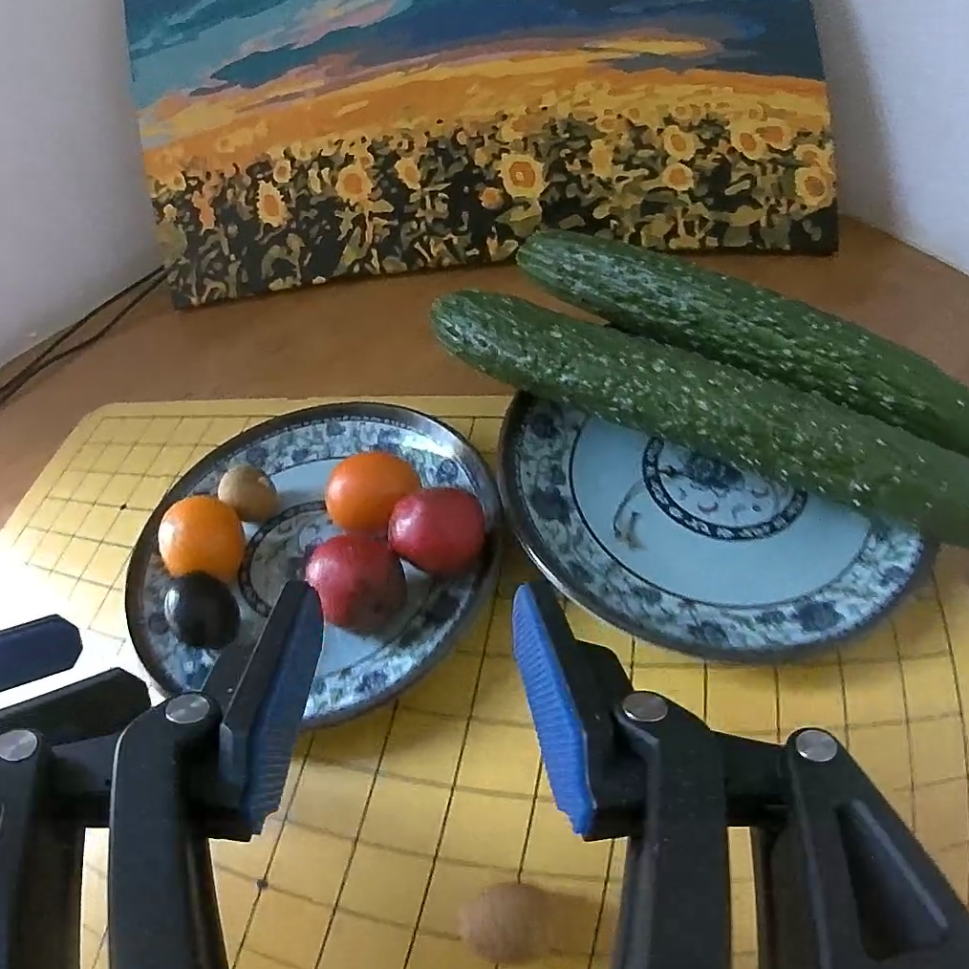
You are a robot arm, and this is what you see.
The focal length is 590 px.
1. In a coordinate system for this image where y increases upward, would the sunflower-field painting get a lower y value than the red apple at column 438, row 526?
No.
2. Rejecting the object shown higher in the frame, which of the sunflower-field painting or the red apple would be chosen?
The red apple.
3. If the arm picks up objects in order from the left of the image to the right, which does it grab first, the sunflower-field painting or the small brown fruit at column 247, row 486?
The small brown fruit.
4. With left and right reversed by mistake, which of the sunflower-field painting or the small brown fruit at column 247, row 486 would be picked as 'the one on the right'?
The small brown fruit.
